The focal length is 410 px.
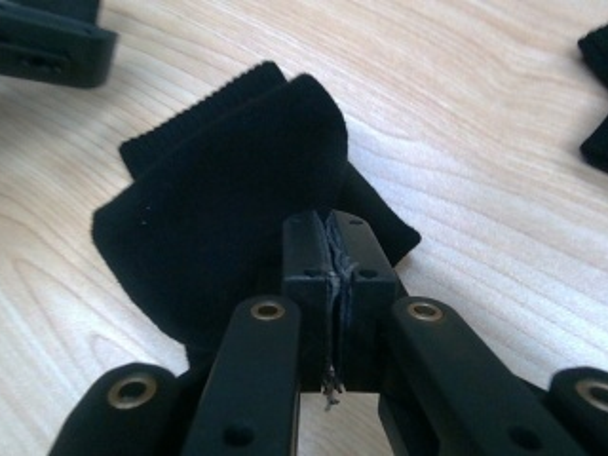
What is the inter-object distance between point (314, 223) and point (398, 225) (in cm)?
4.2

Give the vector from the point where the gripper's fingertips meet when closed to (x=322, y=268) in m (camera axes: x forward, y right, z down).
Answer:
(-0.030, 0.001, 0.002)

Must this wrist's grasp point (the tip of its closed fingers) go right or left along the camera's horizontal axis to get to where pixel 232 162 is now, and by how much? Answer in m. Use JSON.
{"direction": "left", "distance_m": 0.026}

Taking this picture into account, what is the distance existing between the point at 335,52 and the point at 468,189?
8.2 centimetres

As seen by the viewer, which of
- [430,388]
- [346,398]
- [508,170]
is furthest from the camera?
[508,170]

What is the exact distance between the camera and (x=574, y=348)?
0.128 metres

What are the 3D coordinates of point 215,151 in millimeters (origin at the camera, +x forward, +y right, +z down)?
(132, -29, -25)

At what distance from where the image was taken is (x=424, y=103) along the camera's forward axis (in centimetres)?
16.6

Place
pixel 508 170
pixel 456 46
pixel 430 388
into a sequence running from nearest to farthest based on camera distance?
pixel 430 388 < pixel 508 170 < pixel 456 46

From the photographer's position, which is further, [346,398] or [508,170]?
[508,170]

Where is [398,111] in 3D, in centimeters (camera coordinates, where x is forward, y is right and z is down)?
(16.6, 3.7, -4.6)

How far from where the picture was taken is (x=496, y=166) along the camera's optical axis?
0.501 feet

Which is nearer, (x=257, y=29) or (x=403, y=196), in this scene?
(x=403, y=196)

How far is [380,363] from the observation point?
3.13 inches

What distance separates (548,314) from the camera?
0.434ft

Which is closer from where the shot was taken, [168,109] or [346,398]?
[346,398]

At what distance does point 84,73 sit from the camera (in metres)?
0.157

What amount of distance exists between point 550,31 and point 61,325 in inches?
8.79

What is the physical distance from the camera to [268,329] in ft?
0.221

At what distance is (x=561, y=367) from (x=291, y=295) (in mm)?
96

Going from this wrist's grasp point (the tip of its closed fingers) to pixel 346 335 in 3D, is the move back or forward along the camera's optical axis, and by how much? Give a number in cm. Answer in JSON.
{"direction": "back", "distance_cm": 3.3}

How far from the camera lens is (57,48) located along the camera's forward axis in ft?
0.481

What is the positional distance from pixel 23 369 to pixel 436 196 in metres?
0.160

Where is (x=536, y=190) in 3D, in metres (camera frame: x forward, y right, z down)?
(0.148, 0.081, -0.013)

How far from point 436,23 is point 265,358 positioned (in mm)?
172

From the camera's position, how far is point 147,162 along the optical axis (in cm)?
16.3

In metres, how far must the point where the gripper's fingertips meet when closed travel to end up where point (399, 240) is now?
0.037
